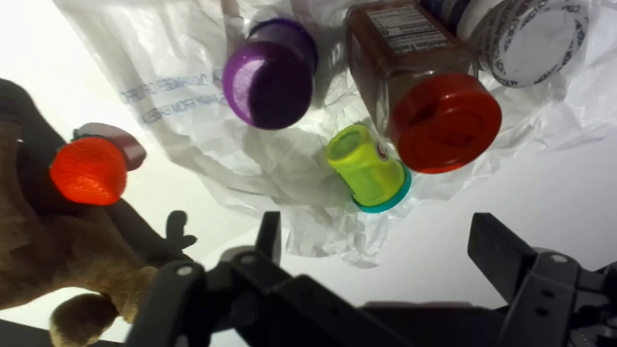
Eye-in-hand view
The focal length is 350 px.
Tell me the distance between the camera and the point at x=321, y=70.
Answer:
223 millimeters
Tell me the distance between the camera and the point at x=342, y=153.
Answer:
257 millimeters
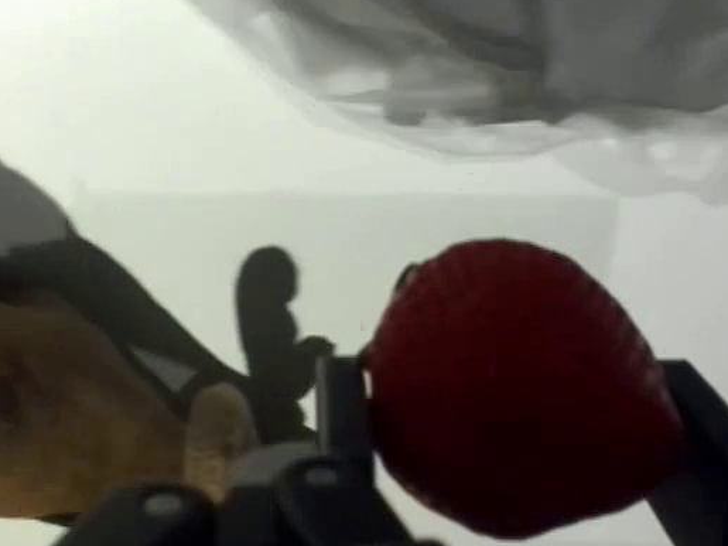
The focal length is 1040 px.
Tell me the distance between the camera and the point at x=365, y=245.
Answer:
317 millimeters
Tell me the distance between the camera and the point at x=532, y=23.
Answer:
201 millimeters
